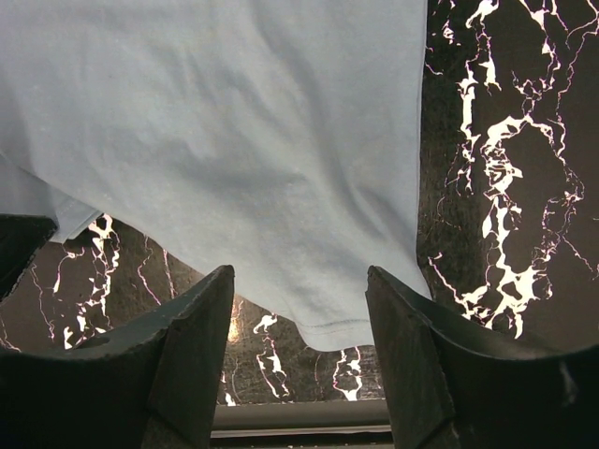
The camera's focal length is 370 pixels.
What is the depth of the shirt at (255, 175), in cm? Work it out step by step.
Actual size ≈ 29.2 cm
Edge pixels: (34, 175), (418, 175)
Size in pixels = 418 - 34 = 384 px
Depth = focal length * actual size / size in pixels = 370 * 29.2 / 384 = 28.1 cm
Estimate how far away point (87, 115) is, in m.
0.267
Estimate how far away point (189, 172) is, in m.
0.262
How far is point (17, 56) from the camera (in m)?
0.262
